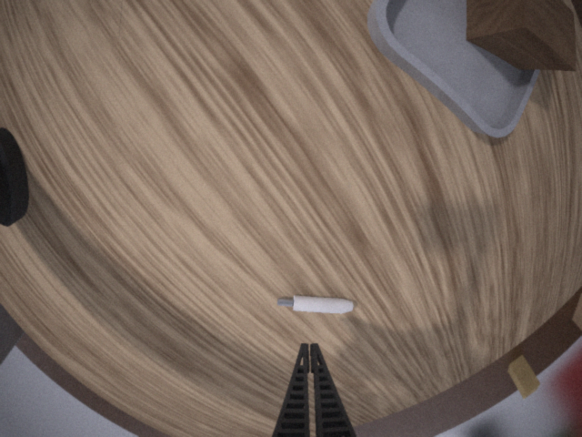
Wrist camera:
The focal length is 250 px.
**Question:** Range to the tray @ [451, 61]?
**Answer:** 10.1 cm

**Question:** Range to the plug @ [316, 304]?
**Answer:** 16.0 cm

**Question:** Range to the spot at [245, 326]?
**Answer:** 18.3 cm

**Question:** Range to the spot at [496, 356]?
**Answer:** 23.4 cm

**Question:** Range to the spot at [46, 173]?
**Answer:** 12.7 cm

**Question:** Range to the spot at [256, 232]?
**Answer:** 14.8 cm

